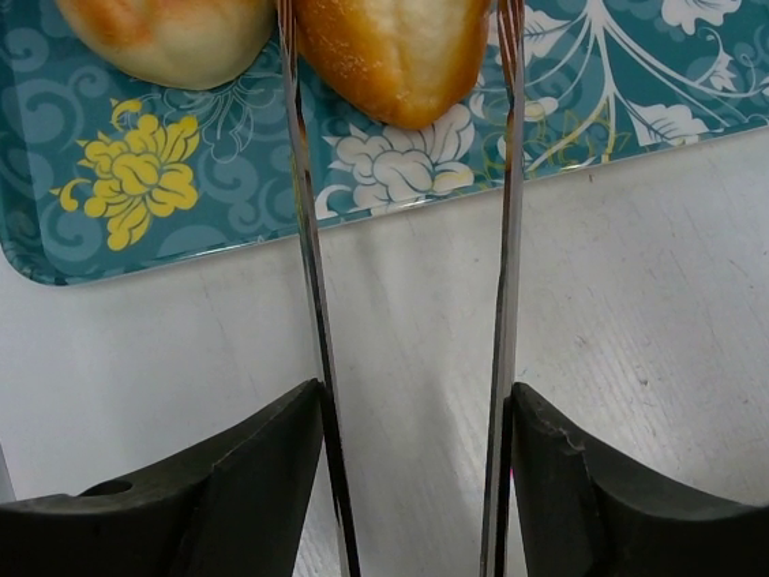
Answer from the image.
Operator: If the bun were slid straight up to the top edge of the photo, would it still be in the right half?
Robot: no
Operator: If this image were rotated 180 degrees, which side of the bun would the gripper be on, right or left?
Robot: left
